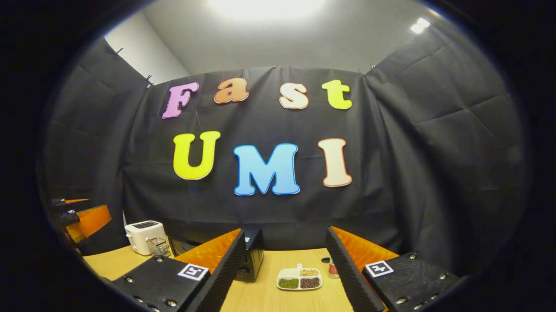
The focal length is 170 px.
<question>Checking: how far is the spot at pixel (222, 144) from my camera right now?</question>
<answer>34.2 inches</answer>
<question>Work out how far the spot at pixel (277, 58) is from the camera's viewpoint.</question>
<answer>82.9 inches</answer>
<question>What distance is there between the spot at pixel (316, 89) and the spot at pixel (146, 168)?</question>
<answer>50.8 inches</answer>
